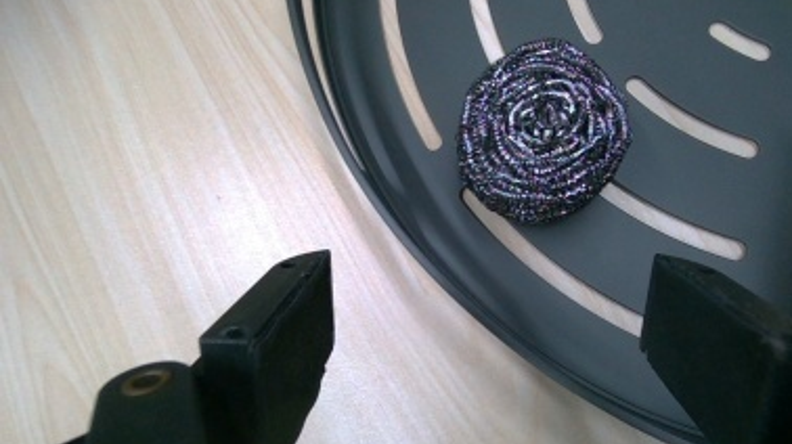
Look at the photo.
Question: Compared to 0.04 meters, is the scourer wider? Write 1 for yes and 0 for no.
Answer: 1

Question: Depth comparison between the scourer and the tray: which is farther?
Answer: tray

